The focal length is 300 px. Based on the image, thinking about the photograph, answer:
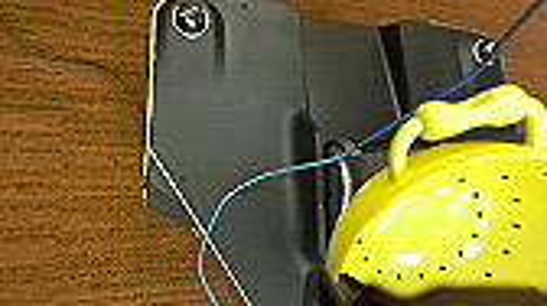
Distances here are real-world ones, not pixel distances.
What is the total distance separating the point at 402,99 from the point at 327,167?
0.830 feet

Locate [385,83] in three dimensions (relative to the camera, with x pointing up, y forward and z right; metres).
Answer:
(0.132, 0.554, 0.211)

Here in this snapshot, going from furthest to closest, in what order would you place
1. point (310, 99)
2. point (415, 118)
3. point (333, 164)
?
point (310, 99) → point (333, 164) → point (415, 118)

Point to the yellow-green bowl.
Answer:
[447, 219]

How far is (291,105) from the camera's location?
44.5cm

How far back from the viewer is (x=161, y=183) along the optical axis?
1.259ft

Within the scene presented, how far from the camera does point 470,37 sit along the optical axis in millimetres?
580

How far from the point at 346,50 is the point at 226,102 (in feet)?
0.883

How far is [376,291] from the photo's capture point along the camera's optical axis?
0.395 ft

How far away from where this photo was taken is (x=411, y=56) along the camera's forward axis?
0.537 m

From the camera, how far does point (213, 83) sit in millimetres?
428

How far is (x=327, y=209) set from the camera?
1.229 feet

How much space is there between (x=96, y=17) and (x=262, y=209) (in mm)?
483

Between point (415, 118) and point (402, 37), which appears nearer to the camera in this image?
point (415, 118)

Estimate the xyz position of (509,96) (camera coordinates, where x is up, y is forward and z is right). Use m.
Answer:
(0.023, 0.116, 0.093)

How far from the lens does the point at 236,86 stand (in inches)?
17.11

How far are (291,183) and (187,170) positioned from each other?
0.140 meters

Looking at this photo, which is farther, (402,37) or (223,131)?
(402,37)
